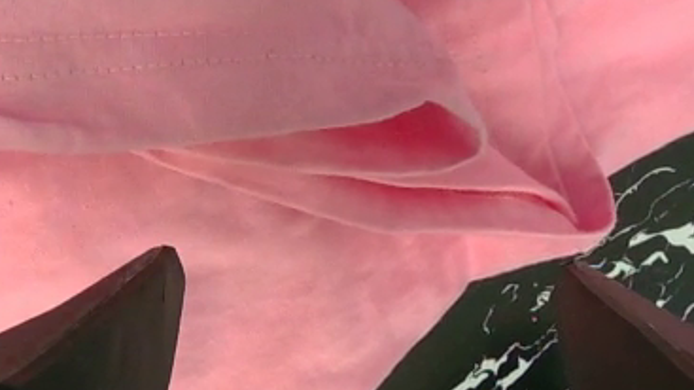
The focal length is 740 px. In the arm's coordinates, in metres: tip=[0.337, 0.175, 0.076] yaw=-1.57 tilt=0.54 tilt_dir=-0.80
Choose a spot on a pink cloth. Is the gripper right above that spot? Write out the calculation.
Pink cloth: pixel (320, 6)
Where the gripper would land: (315, 207)
Gap right in the image: about 0.004 m
Gap up in the image: about 0.047 m
Image right, in the arm's axes = (cos(yaw), sin(yaw)) = (cos(-1.57), sin(-1.57)) = (0.001, -1.000)
Image up, in the arm's axes = (-sin(yaw), cos(yaw)) = (1.000, 0.001)
Move = gap right * image right + gap up * image up = 0.004 * (0.001, -1.000) + 0.047 * (1.000, 0.001) = (0.047, -0.004) m
Target = tip + move = (0.337, 0.175) + (0.047, -0.004) = (0.384, 0.171) m
Length of the move = sqrt(0.047^2 + (-0.004)^2) = 0.047 m
Lined up (within 0.02 m)? 0.047 >= 0.02, so no
